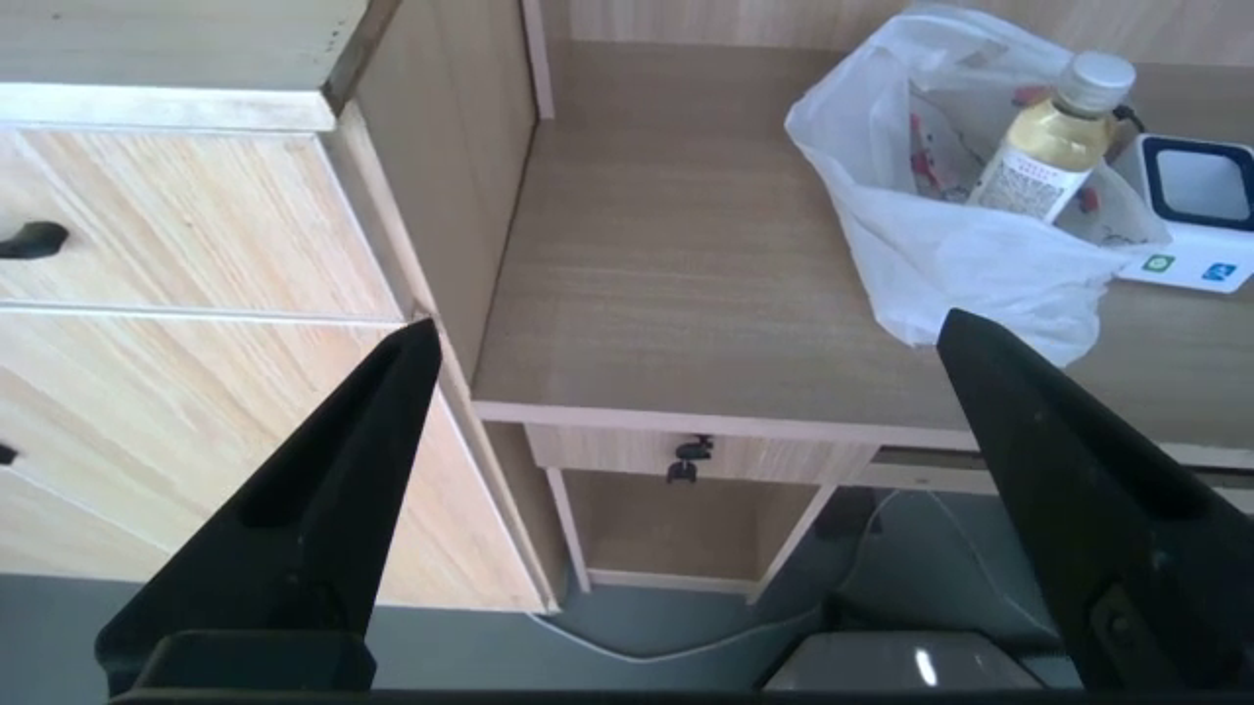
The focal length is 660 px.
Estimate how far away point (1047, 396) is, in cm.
9.8
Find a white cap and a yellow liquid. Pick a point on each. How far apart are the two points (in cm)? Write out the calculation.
White cap: at (1100, 75), depth ≈ 39.0 cm
Yellow liquid: at (1064, 140), depth ≈ 41.3 cm
Gap in the image plane ≈ 3.1 cm
Depth gap = 41.3 - 39.0 = 2.3 cm
Total distance = sqrt(gap in the image plane^2 + depth gap^2) = sqrt(3.1^2 + 2.3^2) = 3.9 cm
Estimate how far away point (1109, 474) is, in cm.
8.6
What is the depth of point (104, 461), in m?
0.58
